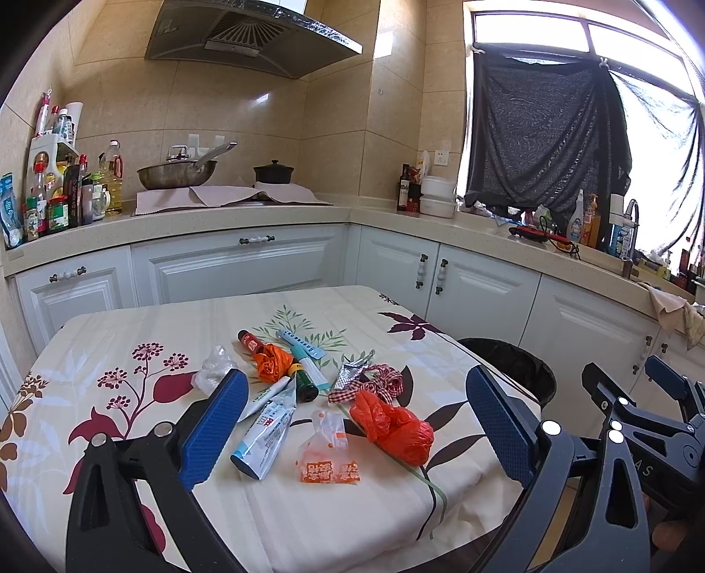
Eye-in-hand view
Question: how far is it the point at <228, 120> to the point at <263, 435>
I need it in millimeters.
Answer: Roughly 1361 millimeters.

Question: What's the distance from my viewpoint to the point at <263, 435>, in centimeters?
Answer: Around 21.2 centimeters.

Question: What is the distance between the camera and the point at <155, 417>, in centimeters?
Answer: It's about 21.9 centimeters away.

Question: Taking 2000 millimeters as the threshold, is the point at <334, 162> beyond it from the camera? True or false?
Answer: false

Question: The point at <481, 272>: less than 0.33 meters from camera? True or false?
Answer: false

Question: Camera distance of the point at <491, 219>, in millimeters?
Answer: Estimated at 1154 millimeters.

